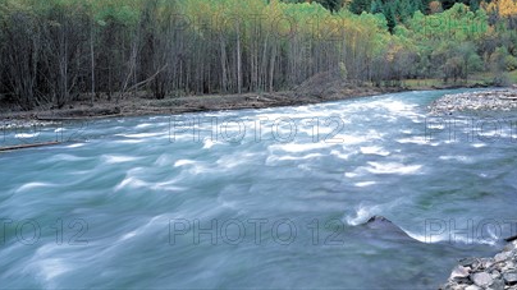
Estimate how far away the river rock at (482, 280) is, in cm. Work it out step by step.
Edges: (471, 277), (494, 277)
Physical size ≈ 35.9 cm
Size in the image = 494 - 471 = 23 px
Focal length ≈ 410 px
Depth = focal length * physical size / size in the image = 410 * 35.9 / 23 = 640.0 cm
